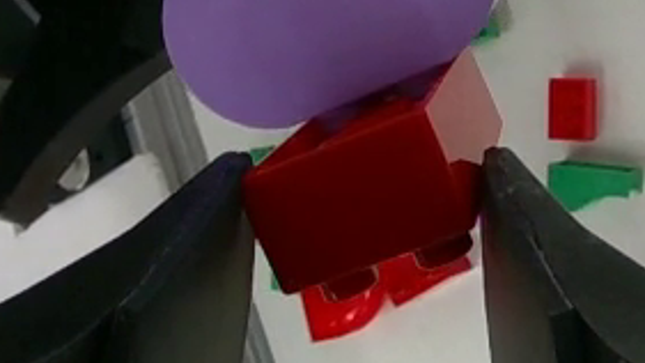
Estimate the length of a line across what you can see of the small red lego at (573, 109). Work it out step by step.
Actual size ≈ 2.4 cm
Endpoints: (573, 76), (573, 141)
Apparent size = 141 - 76 = 65 px
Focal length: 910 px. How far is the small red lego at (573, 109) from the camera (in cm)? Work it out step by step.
Depth = focal length · actual size / apparent size = 910 · 2.4 / 65 = 33.6 cm
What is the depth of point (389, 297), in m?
0.387
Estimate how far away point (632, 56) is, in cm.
34.2
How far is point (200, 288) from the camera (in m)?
0.103
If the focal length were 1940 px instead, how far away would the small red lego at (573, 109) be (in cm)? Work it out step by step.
Depth = focal length · actual size / apparent size = 1940 · 2.4 / 65 = 71.6 cm
